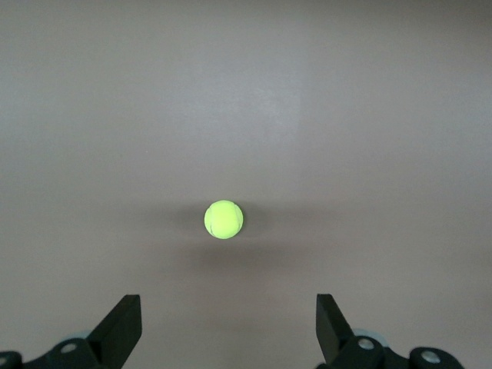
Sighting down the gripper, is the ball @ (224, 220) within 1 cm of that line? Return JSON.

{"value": false}

